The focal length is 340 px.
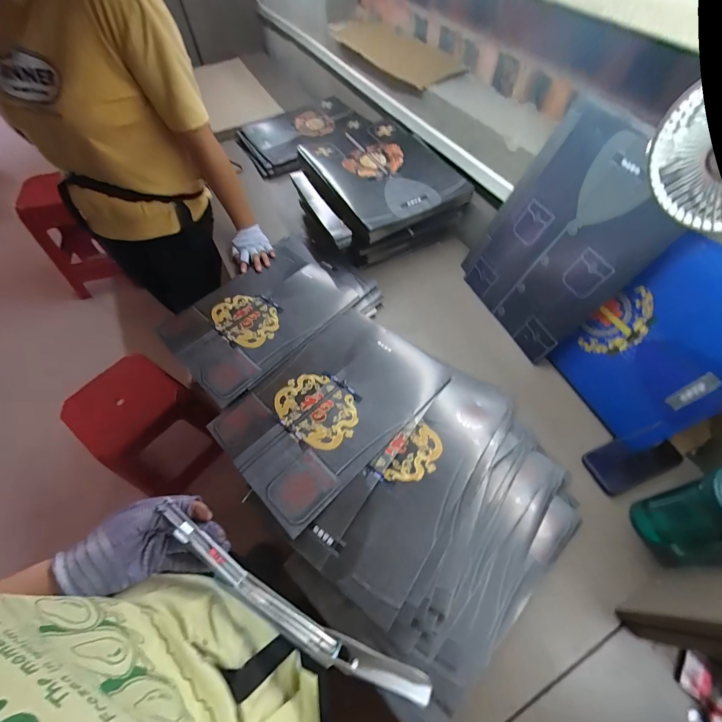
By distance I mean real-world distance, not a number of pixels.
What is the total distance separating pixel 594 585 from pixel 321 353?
622 mm

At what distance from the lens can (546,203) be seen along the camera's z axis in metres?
0.694

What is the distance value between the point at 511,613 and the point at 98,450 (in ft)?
3.696

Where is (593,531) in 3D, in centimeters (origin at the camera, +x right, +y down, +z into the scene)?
(40.3, 29.5, 59.4)

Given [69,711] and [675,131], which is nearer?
[69,711]

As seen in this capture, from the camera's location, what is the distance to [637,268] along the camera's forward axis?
0.581 meters

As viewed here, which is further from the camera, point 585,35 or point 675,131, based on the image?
point 585,35

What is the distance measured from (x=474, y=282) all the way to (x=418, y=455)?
0.481 m

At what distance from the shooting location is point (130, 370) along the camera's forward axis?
1.126 meters

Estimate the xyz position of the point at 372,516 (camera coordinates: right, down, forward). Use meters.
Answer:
(0.017, 0.240, 0.527)

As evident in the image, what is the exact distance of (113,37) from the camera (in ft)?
1.960

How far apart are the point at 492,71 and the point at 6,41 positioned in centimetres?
106.0

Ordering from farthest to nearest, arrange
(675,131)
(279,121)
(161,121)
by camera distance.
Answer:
(279,121) → (161,121) → (675,131)

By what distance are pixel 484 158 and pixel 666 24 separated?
0.830 metres

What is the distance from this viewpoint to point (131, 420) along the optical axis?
107.0 centimetres

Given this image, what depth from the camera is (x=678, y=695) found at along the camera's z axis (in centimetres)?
46.9

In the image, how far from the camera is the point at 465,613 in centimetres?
49.3

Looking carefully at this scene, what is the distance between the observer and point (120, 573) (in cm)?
34.5

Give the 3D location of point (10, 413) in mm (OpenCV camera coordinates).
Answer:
(-1870, 279, 1827)

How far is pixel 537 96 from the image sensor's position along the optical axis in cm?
80.8

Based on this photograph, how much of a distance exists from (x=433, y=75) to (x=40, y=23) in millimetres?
954

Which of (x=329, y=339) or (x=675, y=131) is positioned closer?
(x=675, y=131)

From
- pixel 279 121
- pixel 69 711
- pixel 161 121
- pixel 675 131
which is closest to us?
pixel 69 711
